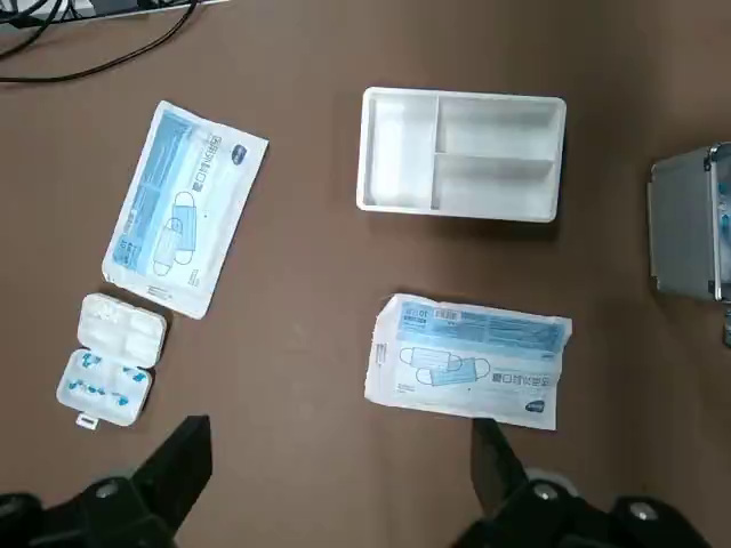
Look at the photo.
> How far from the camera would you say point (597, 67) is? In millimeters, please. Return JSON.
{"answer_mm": 533}
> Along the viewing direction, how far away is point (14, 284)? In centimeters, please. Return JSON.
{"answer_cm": 58.4}
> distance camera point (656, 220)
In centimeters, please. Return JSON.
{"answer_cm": 51.9}
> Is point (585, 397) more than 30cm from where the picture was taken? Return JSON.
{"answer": true}
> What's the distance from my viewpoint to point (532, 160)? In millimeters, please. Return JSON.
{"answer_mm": 520}
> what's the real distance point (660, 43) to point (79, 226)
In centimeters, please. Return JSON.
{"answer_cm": 76.1}
